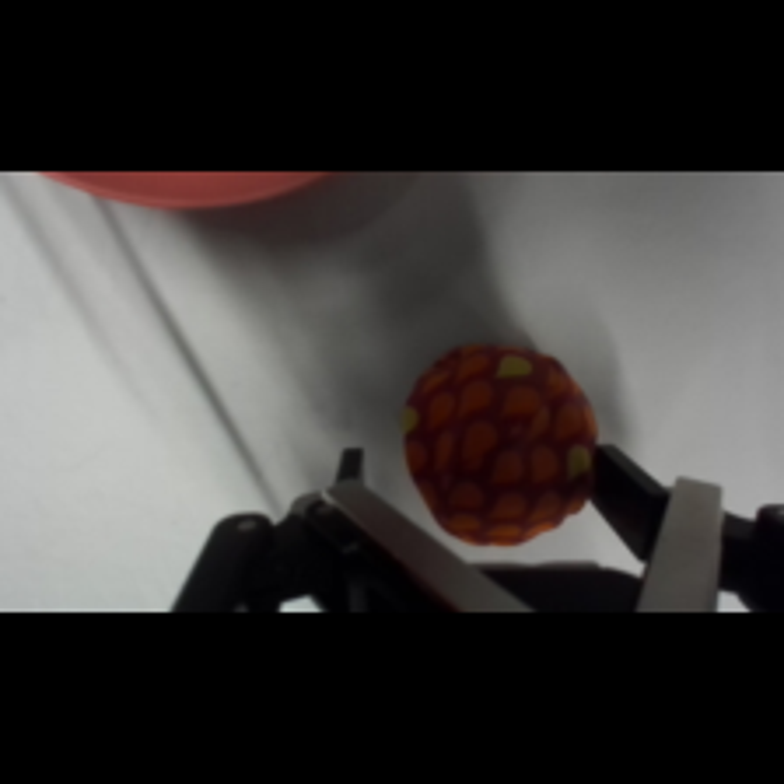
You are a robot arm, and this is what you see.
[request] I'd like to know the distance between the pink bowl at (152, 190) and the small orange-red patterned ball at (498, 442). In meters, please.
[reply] approximately 0.12 m
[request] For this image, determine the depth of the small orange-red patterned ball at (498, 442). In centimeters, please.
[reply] approximately 14 cm
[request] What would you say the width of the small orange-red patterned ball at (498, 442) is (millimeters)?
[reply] approximately 61 mm
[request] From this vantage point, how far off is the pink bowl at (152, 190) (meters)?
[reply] approximately 0.11 m
